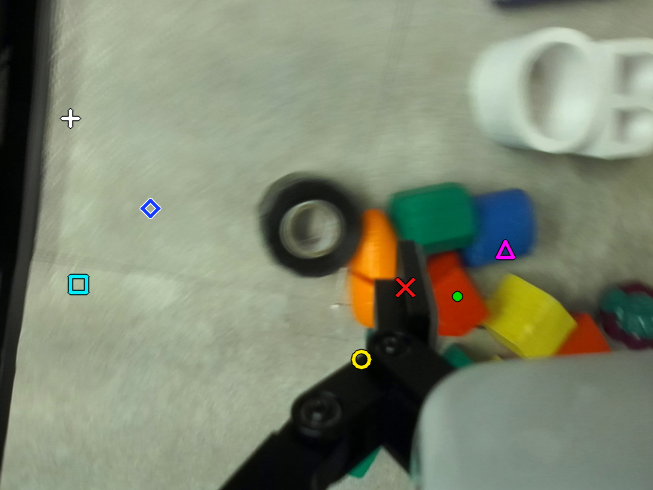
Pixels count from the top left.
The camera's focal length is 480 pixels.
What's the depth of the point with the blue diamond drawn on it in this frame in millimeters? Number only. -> 272
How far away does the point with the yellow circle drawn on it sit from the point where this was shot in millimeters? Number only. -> 110
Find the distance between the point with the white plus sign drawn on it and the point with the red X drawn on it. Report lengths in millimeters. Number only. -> 214
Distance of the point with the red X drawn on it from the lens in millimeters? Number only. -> 122
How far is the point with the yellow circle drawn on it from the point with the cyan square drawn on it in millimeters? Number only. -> 219
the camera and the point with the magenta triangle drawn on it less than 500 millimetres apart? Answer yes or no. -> yes
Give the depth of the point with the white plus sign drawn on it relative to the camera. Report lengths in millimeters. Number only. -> 254
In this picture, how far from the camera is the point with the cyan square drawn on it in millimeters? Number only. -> 274
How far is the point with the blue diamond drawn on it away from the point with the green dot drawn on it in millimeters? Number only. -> 183
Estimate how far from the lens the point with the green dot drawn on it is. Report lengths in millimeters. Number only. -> 287
